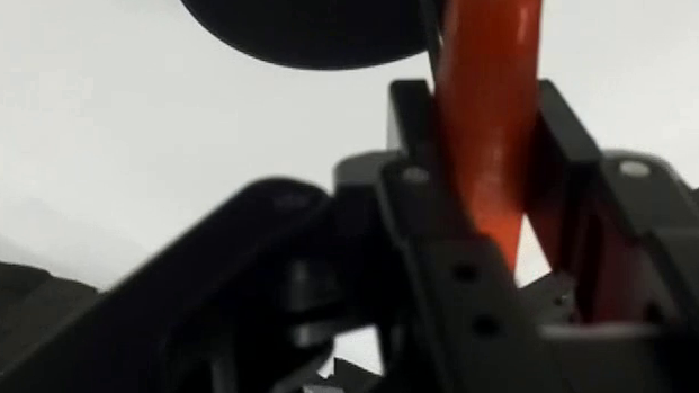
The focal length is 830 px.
the point at (24, 252) depth estimate:
533 millimeters
deeper of the point at (3, 152) and the point at (349, 2):
The point at (3, 152)
3D dist the point at (145, 306) to the point at (24, 252):
472 millimeters
